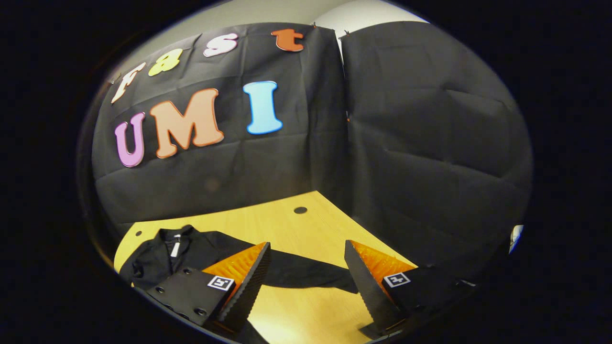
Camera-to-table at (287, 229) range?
About 20.0 inches
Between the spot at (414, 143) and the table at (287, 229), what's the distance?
About 29.7 inches
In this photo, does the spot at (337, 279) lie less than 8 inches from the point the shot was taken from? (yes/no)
No
